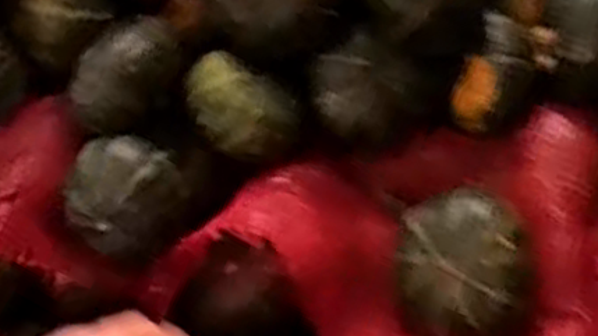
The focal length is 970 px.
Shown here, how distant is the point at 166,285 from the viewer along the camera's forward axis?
0.679m

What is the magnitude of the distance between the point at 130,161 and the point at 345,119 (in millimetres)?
155

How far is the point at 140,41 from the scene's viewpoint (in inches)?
26.70

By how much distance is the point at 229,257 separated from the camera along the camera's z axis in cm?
71.5

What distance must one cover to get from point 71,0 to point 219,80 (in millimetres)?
118

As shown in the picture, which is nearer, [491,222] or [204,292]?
[491,222]

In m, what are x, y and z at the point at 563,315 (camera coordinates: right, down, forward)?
(0.177, 0.099, 0.648)

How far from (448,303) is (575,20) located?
0.217 metres

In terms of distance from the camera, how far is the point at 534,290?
64.6 centimetres

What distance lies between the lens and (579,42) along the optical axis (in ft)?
2.217

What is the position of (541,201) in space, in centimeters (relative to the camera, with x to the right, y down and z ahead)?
(16.8, 2.3, 67.0)

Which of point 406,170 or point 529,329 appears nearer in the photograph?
point 529,329

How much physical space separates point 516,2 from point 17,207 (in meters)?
0.410

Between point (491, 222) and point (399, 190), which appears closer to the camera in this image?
point (491, 222)

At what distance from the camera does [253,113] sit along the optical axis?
2.206 feet

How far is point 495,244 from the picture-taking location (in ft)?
2.104

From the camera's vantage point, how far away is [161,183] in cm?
66.8

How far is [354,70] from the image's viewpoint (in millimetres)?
695

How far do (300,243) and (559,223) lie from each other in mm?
181

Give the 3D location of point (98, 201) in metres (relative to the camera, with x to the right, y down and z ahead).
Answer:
(-0.137, 0.023, 0.658)

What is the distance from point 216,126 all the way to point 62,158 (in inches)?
4.75
